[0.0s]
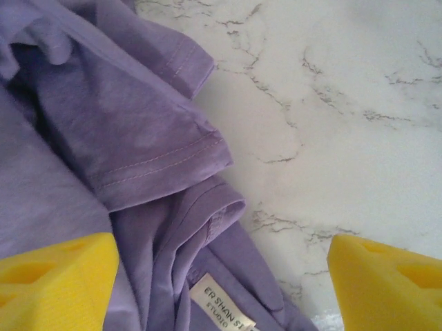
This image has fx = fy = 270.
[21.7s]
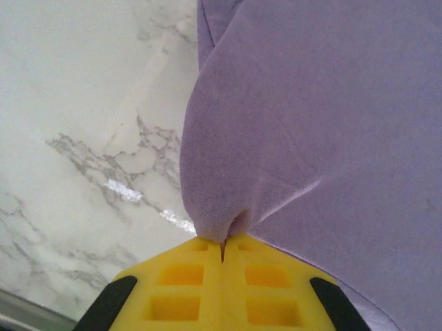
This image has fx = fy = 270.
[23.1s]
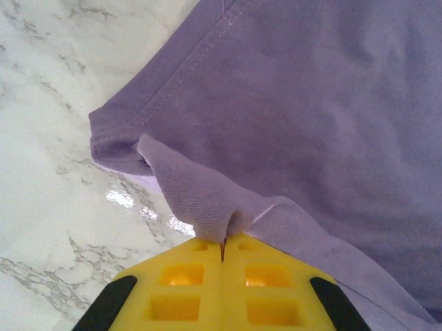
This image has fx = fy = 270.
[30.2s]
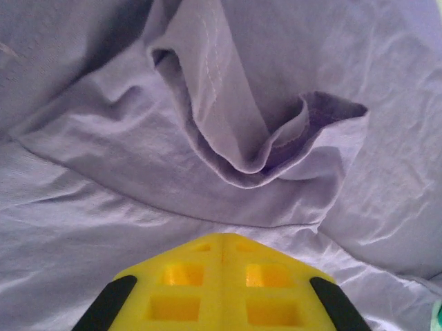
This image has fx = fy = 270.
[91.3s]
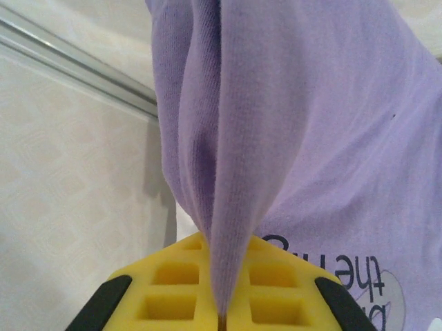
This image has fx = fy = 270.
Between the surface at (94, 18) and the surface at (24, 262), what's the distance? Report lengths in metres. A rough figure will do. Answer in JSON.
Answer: {"estimate_m": 0.27}
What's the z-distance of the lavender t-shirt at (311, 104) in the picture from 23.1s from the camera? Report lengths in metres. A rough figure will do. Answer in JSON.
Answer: {"estimate_m": 0.15}
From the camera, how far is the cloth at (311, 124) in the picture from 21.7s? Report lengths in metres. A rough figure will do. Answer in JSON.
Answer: {"estimate_m": 0.16}
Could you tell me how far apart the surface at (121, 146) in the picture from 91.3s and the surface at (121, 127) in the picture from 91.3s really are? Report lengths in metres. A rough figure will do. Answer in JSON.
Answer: {"estimate_m": 0.03}
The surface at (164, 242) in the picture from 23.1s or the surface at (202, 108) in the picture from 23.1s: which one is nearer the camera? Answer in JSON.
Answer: {"estimate": "surface at (202, 108) in the picture from 23.1s"}
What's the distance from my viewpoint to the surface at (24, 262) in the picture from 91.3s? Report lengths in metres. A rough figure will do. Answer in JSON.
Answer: {"estimate_m": 0.29}
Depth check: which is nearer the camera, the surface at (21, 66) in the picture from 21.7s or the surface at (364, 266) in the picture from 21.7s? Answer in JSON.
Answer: {"estimate": "surface at (21, 66) in the picture from 21.7s"}
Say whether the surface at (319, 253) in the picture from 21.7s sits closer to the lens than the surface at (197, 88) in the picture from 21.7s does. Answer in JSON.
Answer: {"estimate": false}
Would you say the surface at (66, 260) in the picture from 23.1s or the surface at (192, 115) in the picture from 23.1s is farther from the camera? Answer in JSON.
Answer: {"estimate": "surface at (66, 260) in the picture from 23.1s"}
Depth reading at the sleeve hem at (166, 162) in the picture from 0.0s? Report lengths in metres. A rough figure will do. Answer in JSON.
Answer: {"estimate_m": 0.14}
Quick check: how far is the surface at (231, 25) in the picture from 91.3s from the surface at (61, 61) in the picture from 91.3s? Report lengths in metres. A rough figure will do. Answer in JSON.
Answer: {"estimate_m": 0.33}
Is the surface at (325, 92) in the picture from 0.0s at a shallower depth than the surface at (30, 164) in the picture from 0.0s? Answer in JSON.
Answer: {"estimate": false}
